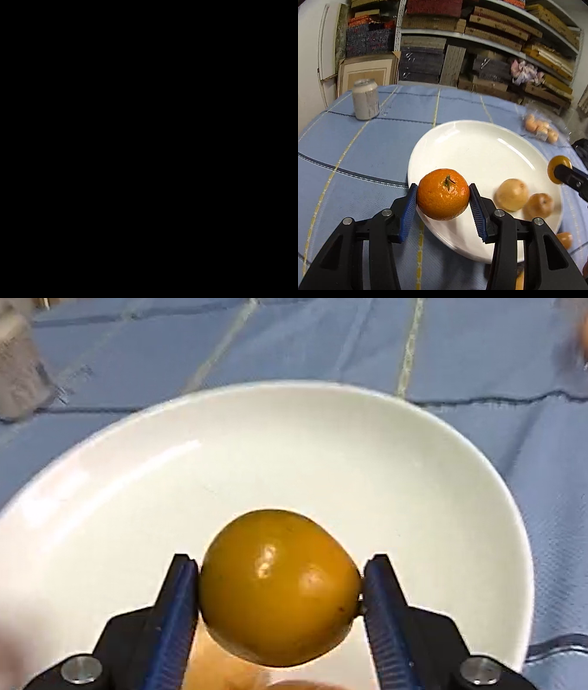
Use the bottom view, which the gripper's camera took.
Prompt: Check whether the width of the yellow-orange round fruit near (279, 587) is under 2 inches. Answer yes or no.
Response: Yes

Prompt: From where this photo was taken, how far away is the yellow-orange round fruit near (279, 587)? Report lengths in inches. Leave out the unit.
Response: 4.2

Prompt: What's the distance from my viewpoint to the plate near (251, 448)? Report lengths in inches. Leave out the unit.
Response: 11.8

